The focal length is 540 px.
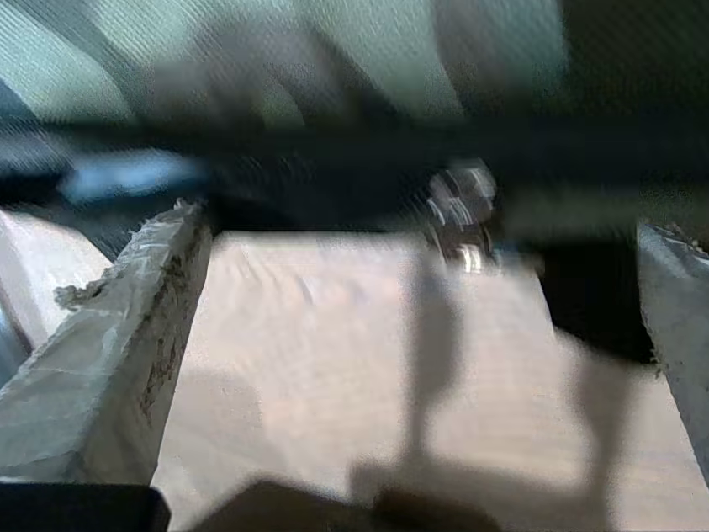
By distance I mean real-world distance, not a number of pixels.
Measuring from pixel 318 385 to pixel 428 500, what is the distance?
100 mm

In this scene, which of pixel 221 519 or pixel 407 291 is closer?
pixel 407 291

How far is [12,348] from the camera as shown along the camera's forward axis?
49.3 cm

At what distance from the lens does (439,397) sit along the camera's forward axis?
0.308 m

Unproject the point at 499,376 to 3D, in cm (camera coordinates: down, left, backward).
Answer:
(5.9, -7.7, -28.5)

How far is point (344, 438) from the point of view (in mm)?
355

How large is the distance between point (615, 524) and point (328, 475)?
18.1 centimetres

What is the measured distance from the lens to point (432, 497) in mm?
338

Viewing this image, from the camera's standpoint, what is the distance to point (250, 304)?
0.349 metres

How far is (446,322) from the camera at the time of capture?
0.288 m

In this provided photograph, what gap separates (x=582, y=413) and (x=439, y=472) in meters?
0.099

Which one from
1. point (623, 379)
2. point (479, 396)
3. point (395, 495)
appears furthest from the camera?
point (395, 495)

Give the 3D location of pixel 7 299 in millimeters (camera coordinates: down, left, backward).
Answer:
(29, 302, -481)

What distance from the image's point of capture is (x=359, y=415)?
34.1 cm

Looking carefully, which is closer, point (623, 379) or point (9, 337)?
point (623, 379)

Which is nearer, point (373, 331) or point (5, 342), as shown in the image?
point (373, 331)

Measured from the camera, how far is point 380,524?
372mm

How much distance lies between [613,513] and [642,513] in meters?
0.015

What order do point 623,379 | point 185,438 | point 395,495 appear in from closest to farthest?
point 623,379 < point 395,495 < point 185,438

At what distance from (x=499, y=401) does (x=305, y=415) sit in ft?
0.442

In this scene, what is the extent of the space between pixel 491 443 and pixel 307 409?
12.3cm

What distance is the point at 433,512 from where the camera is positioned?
0.342 meters

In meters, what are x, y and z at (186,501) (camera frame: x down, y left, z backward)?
(0.204, 0.145, -0.476)
